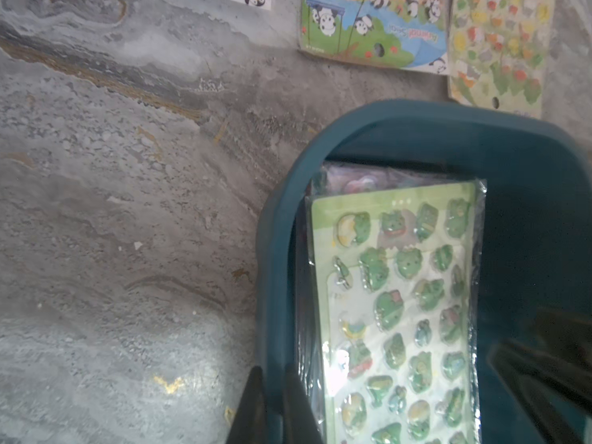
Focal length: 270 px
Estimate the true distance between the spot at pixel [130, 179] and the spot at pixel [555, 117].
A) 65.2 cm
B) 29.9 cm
B)
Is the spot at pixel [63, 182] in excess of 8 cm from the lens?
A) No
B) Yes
B)
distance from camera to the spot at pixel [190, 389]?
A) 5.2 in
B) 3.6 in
A)
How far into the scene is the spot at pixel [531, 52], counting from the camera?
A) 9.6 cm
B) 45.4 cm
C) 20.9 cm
C)
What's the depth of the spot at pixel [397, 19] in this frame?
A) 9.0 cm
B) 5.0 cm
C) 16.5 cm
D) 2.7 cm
C)
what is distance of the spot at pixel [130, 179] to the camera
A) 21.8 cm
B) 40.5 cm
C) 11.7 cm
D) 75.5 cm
C)
